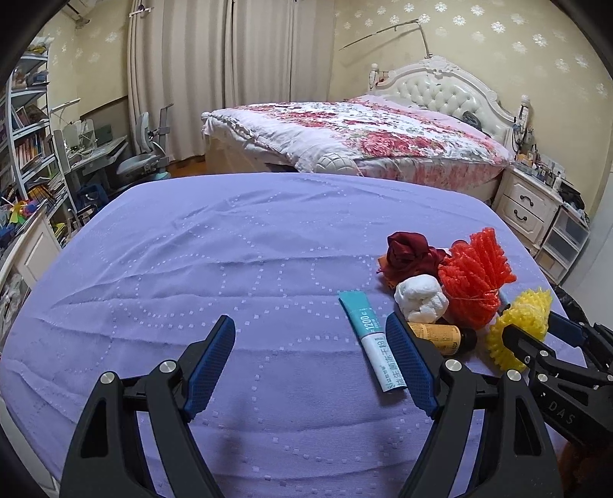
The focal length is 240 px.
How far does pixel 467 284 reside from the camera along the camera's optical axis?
5.75 inches

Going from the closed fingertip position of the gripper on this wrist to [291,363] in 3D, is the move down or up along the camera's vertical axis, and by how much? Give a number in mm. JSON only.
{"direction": "down", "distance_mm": 38}

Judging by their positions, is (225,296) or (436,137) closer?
(225,296)

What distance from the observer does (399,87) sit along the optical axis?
1.966 meters

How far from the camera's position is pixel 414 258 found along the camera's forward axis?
0.598ft

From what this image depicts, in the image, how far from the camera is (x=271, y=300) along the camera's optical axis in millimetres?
192

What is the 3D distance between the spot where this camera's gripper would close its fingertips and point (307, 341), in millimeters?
43

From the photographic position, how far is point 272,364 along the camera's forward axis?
0.490 ft

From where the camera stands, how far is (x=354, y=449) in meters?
0.105

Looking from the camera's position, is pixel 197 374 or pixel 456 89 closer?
pixel 197 374

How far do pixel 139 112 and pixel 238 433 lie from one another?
2786mm

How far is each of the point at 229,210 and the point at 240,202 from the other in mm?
24

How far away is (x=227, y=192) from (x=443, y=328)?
0.340m

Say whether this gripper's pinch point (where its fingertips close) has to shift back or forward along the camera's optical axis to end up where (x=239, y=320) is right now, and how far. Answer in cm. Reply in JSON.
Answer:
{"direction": "forward", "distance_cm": 4.5}

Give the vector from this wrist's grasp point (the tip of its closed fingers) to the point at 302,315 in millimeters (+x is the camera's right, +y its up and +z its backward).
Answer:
(-5, -11, -52)

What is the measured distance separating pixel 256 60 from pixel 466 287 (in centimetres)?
295.0

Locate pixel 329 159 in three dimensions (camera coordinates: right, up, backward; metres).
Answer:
(0.041, 0.203, -0.458)

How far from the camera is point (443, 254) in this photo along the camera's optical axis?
196 mm

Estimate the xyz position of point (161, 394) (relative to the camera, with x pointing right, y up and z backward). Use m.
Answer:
(-0.047, -0.043, -0.054)

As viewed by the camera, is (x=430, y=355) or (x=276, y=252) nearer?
(x=430, y=355)

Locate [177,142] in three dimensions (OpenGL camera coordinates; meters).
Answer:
(-1.483, 1.285, -2.098)

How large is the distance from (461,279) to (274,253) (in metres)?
0.175

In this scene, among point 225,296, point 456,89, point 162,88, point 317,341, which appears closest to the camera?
point 317,341

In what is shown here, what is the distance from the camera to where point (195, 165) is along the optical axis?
2.303 metres

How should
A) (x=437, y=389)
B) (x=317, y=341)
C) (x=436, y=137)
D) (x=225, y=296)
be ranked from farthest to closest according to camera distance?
(x=436, y=137) > (x=225, y=296) > (x=317, y=341) > (x=437, y=389)

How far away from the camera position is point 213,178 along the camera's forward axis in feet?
1.282

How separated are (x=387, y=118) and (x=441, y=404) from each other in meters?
1.581
